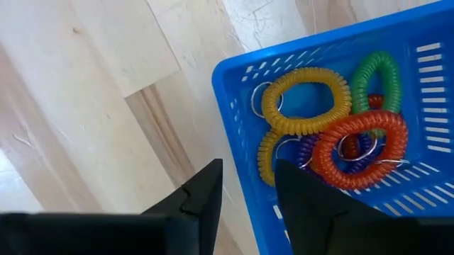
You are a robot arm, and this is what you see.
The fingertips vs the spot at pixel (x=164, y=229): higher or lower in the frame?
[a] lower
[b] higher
b
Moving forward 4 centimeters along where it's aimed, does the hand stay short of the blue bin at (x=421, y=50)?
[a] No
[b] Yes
b
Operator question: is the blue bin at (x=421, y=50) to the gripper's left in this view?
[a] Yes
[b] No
b
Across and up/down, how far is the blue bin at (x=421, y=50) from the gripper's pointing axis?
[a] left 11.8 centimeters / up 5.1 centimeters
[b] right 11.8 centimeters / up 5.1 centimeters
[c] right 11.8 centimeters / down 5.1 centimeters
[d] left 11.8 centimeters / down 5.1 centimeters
b
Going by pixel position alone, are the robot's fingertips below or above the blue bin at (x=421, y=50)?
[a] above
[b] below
b
